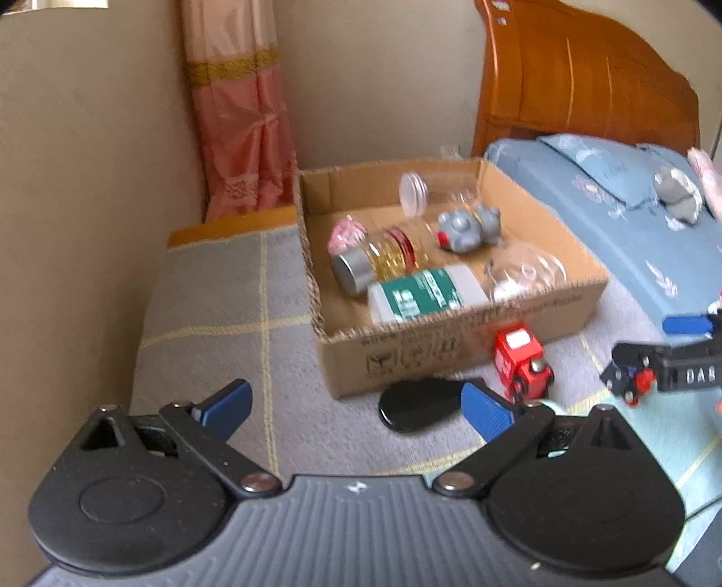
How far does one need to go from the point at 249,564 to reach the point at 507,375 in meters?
0.231

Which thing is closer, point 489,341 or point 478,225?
point 489,341

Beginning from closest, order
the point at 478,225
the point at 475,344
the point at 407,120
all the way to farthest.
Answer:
the point at 475,344 → the point at 478,225 → the point at 407,120

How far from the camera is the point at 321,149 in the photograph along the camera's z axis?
1104 millimetres

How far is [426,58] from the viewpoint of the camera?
924 mm

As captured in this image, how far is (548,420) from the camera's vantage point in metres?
0.082

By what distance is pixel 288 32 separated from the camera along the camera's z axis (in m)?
0.779

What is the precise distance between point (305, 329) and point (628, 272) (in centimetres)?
68.9

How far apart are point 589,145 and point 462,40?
0.573 m

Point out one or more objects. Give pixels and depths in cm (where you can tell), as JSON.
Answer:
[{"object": "blue bedspread", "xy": [632, 216], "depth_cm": 68.8}, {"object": "clear bowl", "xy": [528, 273]}, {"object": "red toy train", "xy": [520, 361], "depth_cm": 21.4}, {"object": "pink toy", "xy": [344, 235], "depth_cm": 32.0}, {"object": "black oval lid", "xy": [419, 404], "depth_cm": 23.4}, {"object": "cardboard box", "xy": [451, 356], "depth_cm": 24.2}]

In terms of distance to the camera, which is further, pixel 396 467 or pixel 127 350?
pixel 127 350

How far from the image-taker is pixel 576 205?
706mm

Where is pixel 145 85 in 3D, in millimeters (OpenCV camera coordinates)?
(-365, -374, 397)

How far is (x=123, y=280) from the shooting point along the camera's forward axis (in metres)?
0.357

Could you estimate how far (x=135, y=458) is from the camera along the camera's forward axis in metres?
0.059

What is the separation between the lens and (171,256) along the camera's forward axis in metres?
0.366

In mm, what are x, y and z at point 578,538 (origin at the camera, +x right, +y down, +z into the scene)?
(38, 40, 37)

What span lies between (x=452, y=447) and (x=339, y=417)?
87 mm
